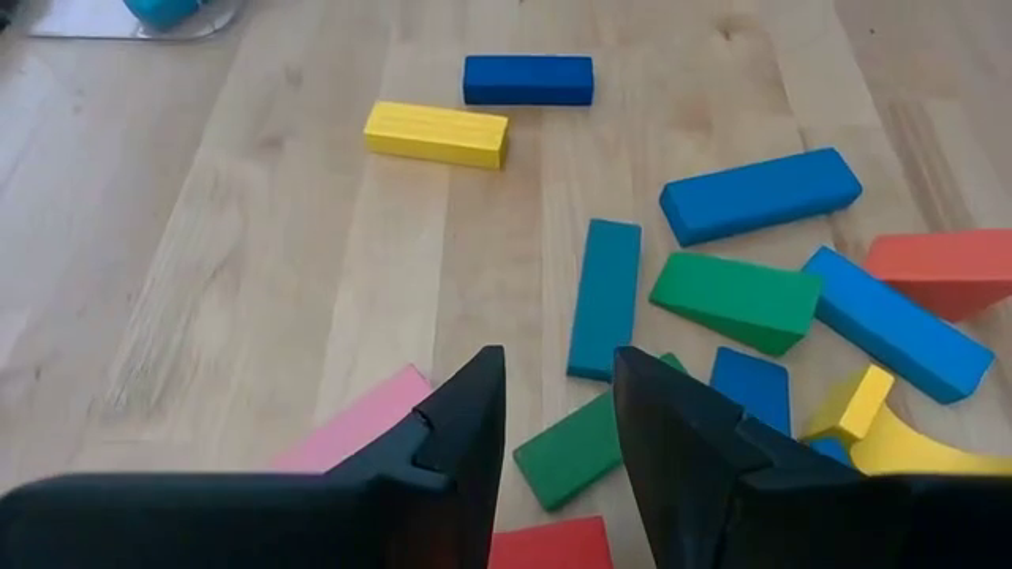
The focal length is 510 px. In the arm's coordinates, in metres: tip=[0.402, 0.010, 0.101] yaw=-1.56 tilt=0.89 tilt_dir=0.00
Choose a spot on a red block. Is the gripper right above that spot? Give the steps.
Red block: pixel (566, 544)
Going straight down, the gripper lands at: (538, 469)
Error right in the image ≈ 0.009 m
Error up in the image ≈ -0.025 m
Image right, in the arm's axes = (cos(yaw), sin(yaw)) = (cos(-1.56), sin(-1.56)) = (0.011, -1.000)
Image up, in the arm's axes = (-sin(yaw), cos(yaw)) = (1.000, 0.011)
Move = error right * image right + error up * image up = 0.009 * (0.011, -1.000) + (-0.025) * (1.000, 0.011) = (-0.025, -0.009) m
New position = tip + move = (0.402, 0.010) + (-0.025, -0.009) = (0.377, 0.001) m
Length of the move = sqrt((-0.025)^2 + (-0.009)^2) = 0.027 m
Lined up (within 0.02 m)? 0.027 >= 0.02, so no
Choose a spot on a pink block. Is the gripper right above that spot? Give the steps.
Pink block: pixel (385, 405)
Going straight down, the gripper lands at: (538, 469)
Error right in the image ≈ -0.058 m
Error up in the image ≈ 0.025 m
Image right, in the arm's axes = (cos(yaw), sin(yaw)) = (cos(-1.56), sin(-1.56)) = (0.011, -1.000)
Image up, in the arm's axes = (-sin(yaw), cos(yaw)) = (1.000, 0.011)
Move = error right * image right + error up * image up = -0.058 * (0.011, -1.000) + 0.025 * (1.000, 0.011) = (0.024, 0.058) m
New position = tip + move = (0.402, 0.010) + (0.024, 0.058) = (0.426, 0.068) m
Length of the move = sqrt(0.024^2 + 0.058^2) = 0.063 m
Lined up (within 0.02 m)? 0.063 >= 0.02, so no
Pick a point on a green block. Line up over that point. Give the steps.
Green block: pixel (753, 301)
Going straight down, the gripper lands at: (538, 469)
Error right in the image ≈ 0.091 m
Error up in the image ≈ 0.065 m
Image right, in the arm's axes = (cos(yaw), sin(yaw)) = (cos(-1.56), sin(-1.56)) = (0.011, -1.000)
Image up, in the arm's axes = (-sin(yaw), cos(yaw)) = (1.000, 0.011)
Move = error right * image right + error up * image up = 0.091 * (0.011, -1.000) + 0.065 * (1.000, 0.011) = (0.066, -0.090) m
New position = tip + move = (0.402, 0.010) + (0.066, -0.090) = (0.468, -0.080) m
Length of the move = sqrt(0.066^2 + (-0.090)^2) = 0.112 m
Lined up before the move (within 0.02 m)? 0.112 >= 0.02, so no
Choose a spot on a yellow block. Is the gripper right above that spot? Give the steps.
Yellow block: pixel (430, 133)
Going straight down, the gripper lands at: (538, 469)
Error right in the image ≈ -0.049 m
Error up in the image ≈ 0.164 m
Image right, in the arm's axes = (cos(yaw), sin(yaw)) = (cos(-1.56), sin(-1.56)) = (0.011, -1.000)
Image up, in the arm's axes = (-sin(yaw), cos(yaw)) = (1.000, 0.011)
Move = error right * image right + error up * image up = -0.049 * (0.011, -1.000) + 0.164 * (1.000, 0.011) = (0.163, 0.051) m
New position = tip + move = (0.402, 0.010) + (0.163, 0.051) = (0.565, 0.061) m
Length of the move = sqrt(0.163^2 + 0.051^2) = 0.171 m
Lined up (within 0.02 m)? 0.171 >= 0.02, so no
